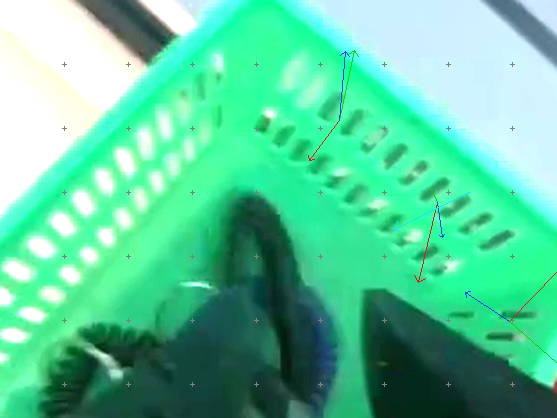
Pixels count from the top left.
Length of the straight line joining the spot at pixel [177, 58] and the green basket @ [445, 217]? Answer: 8.3 cm
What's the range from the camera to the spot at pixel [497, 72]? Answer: 137.9 cm
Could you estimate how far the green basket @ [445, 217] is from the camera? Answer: 16.0 cm
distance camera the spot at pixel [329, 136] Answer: 16.4 cm
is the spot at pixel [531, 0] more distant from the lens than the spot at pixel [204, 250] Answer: Yep
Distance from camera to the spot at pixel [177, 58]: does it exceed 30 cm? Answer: Nope
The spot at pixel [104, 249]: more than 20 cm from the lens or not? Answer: Nope
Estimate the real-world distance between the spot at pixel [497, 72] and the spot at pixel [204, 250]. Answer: 136.1 cm
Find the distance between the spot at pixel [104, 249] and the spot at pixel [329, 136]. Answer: 7.1 cm
